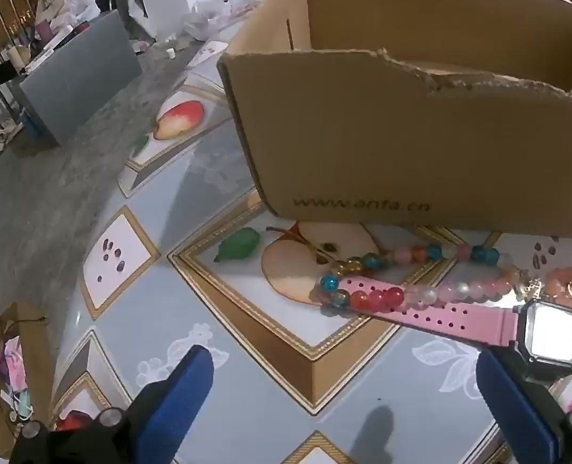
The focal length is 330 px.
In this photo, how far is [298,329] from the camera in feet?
0.547

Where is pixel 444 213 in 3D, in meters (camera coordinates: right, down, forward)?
(0.089, -0.012, 0.170)

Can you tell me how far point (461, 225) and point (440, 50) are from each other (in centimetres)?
21.1

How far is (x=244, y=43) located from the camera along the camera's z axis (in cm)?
12.3

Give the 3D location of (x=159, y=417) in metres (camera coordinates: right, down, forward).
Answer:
(-0.035, 0.046, 0.070)

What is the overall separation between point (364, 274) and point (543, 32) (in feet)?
1.025

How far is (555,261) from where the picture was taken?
0.157m

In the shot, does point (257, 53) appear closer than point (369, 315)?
Yes

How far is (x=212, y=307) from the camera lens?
182 millimetres

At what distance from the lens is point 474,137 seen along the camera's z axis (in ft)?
0.386

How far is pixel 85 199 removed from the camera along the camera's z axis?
0.980 metres

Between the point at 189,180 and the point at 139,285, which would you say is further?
the point at 189,180

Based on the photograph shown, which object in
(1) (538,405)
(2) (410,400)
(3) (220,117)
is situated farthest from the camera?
(3) (220,117)

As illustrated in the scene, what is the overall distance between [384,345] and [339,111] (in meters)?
0.115

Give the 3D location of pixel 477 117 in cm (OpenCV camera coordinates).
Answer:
(7.4, -4.8, 10.8)

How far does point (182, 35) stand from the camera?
1.535 metres

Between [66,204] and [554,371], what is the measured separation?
1303 mm

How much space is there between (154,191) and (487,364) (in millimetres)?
240

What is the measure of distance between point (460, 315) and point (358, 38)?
0.273 m

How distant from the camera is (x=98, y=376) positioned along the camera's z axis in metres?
0.168

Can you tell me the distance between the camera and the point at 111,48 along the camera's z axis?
3.896 ft

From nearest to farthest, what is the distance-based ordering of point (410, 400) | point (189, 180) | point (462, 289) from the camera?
point (410, 400)
point (462, 289)
point (189, 180)

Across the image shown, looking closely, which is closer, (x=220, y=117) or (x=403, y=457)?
(x=403, y=457)
